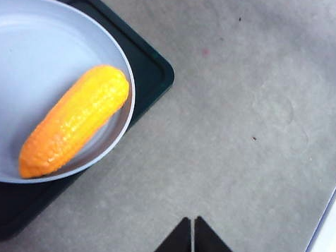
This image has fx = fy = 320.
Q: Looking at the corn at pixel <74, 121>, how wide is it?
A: About 4.4 cm
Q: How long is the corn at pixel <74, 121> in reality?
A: About 13.5 cm
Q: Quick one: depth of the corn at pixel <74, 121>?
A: About 29.2 cm
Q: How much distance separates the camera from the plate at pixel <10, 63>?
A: About 33.6 cm
